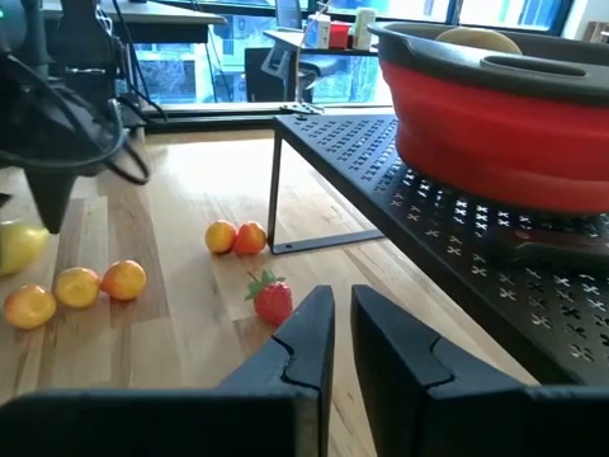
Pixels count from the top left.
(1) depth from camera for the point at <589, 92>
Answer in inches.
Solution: It's about 5.7 in away.
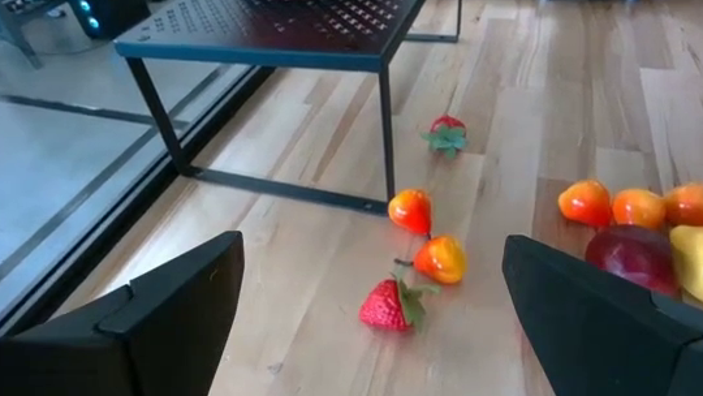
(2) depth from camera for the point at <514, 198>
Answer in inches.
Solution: It's about 13.4 in away.
